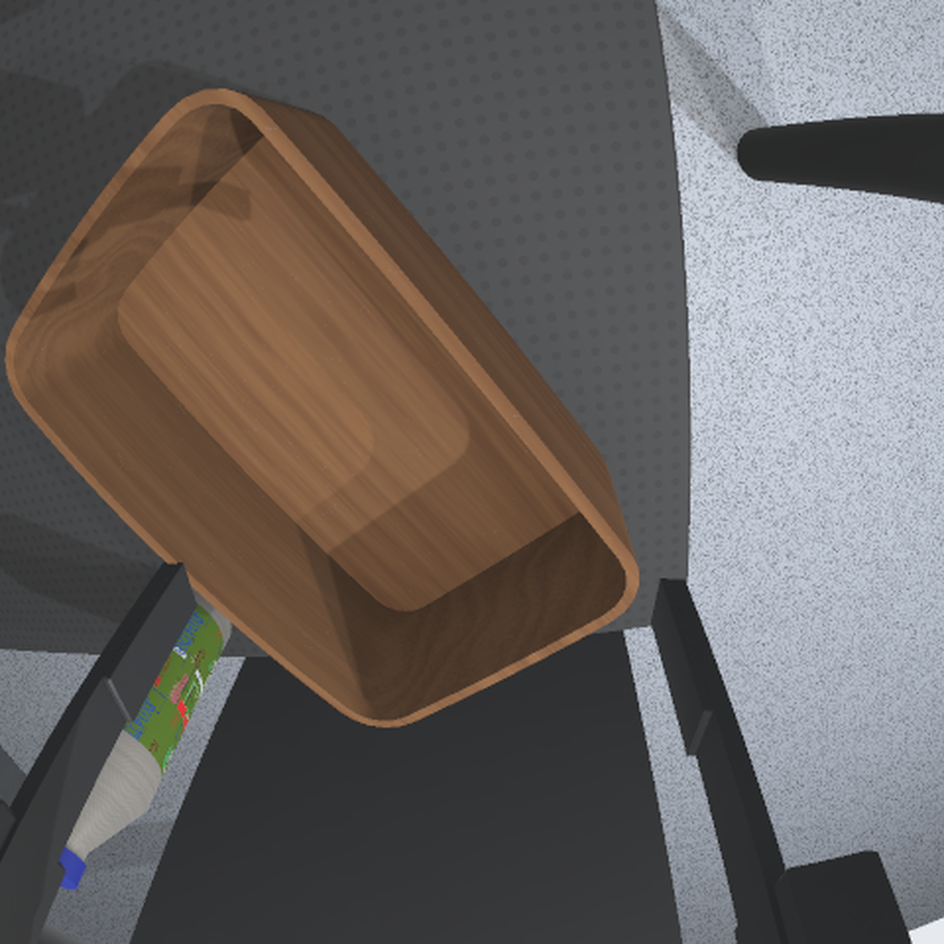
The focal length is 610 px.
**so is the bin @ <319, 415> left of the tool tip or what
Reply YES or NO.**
YES

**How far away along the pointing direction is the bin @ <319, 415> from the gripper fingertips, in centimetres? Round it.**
about 18 centimetres

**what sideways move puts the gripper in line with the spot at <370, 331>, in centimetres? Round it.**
left: 4 centimetres

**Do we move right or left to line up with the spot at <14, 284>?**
left

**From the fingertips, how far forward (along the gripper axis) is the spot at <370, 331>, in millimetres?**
about 176 millimetres

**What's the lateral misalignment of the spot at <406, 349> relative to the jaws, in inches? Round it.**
left: 1 inch

